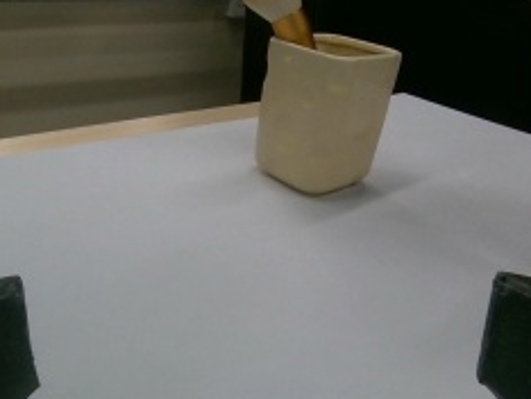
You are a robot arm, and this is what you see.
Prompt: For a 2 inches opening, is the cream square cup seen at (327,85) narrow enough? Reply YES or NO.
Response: NO.

